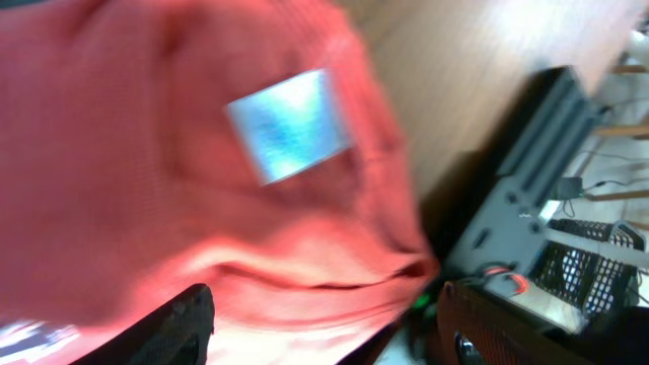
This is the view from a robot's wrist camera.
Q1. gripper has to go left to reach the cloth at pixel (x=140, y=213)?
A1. yep

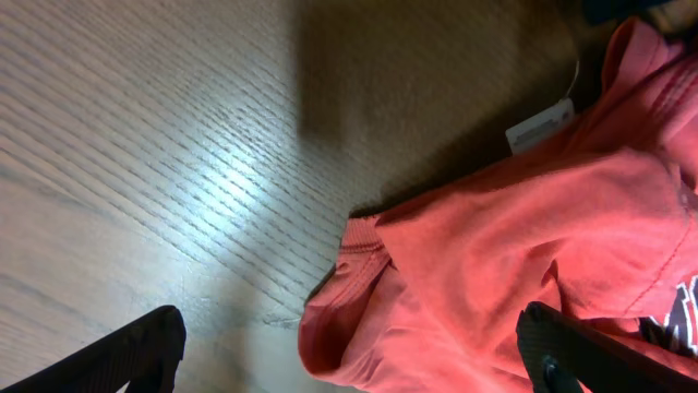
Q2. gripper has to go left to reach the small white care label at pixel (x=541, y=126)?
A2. nope

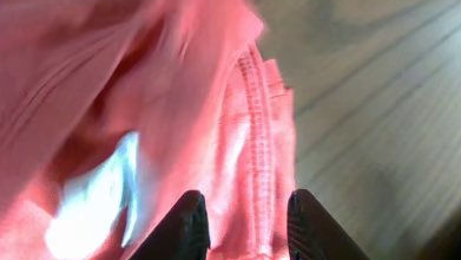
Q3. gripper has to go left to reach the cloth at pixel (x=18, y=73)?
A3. yep

